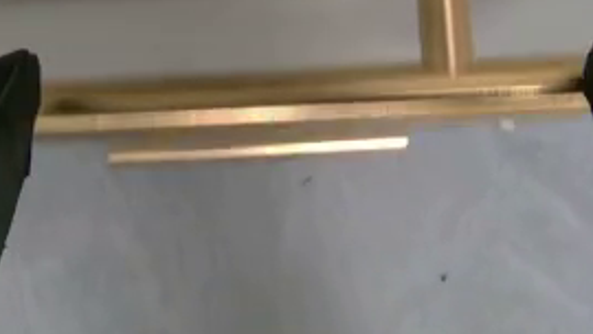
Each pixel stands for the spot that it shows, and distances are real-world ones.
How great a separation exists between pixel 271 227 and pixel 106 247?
0.122 m

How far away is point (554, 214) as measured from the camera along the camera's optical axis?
0.530 metres

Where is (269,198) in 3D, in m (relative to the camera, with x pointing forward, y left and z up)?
(0.524, 0.020, -0.022)

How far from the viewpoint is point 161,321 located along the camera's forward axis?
0.540 m

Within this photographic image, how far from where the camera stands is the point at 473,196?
1.723 ft

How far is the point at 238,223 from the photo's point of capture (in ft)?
1.733

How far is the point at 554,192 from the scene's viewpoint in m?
0.525

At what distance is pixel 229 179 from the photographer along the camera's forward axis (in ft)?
1.708

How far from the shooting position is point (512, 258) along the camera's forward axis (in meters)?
0.538

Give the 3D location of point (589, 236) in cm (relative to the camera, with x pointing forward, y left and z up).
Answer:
(53.6, -21.1, -4.8)

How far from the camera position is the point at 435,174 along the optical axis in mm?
519

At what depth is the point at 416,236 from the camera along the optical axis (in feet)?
1.750

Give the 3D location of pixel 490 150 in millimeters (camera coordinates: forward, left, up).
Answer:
(512, -136, 13)
